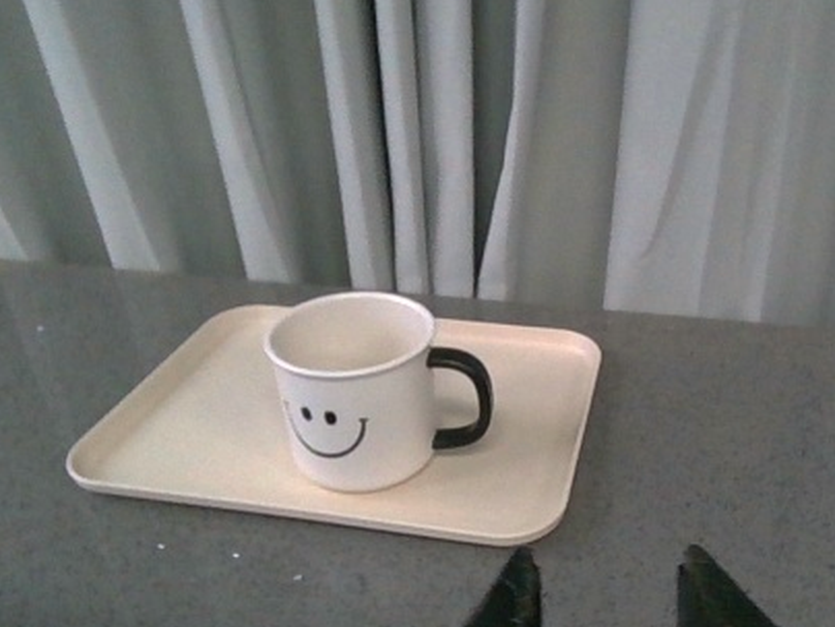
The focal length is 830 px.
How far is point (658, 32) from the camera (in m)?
0.536
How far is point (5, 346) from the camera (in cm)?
63.6
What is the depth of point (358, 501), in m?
0.475
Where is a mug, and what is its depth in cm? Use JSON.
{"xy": [350, 437], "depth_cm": 45.0}
